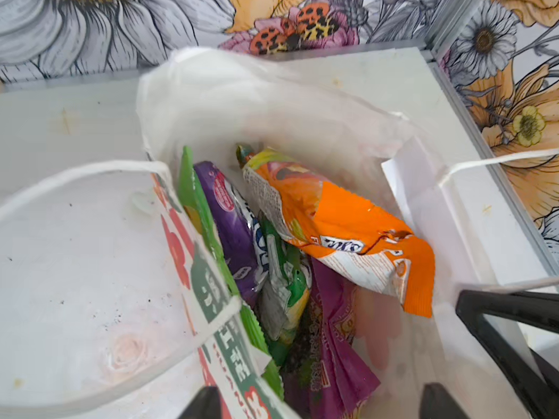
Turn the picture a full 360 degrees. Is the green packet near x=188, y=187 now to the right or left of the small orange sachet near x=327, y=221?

left

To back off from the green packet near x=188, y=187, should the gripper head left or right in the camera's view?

right

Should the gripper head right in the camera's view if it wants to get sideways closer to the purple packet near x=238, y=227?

no

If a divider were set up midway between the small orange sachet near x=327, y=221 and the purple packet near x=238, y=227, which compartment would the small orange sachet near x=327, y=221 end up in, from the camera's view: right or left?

right

